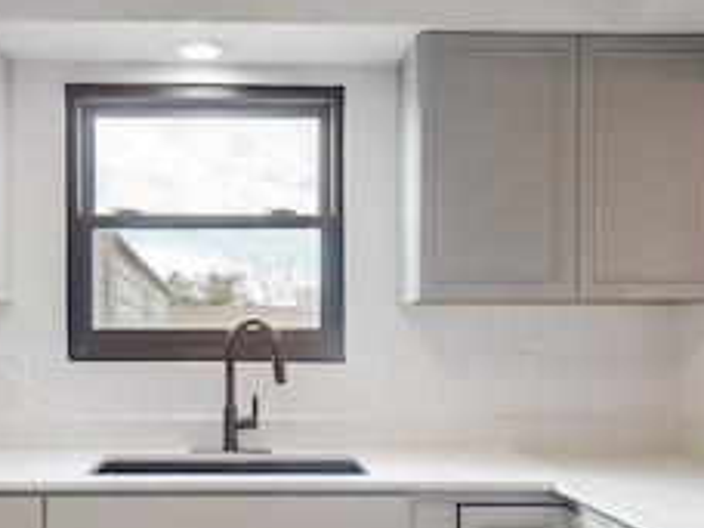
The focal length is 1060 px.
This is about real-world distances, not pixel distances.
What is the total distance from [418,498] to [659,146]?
1.18 m

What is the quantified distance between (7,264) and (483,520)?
4.97 feet

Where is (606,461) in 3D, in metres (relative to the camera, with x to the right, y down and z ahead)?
(0.69, 0.55, 2.97)

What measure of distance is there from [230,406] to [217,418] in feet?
0.49

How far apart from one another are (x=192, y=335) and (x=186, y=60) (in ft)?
2.63

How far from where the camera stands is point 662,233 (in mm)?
2961

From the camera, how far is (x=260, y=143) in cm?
324

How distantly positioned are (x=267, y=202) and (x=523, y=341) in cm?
87

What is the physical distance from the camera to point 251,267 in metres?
3.20

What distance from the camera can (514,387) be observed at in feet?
10.5

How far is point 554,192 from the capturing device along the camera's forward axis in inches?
116

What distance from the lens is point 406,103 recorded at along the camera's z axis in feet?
10.2

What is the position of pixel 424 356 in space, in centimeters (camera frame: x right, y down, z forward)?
(21, 28, 319)

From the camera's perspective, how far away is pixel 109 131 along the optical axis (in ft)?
10.4

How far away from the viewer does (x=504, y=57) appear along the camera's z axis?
2.93 m

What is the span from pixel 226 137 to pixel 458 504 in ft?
4.42

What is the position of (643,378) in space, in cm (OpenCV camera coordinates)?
(86, 35, 325)

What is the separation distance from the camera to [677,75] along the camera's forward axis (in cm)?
299
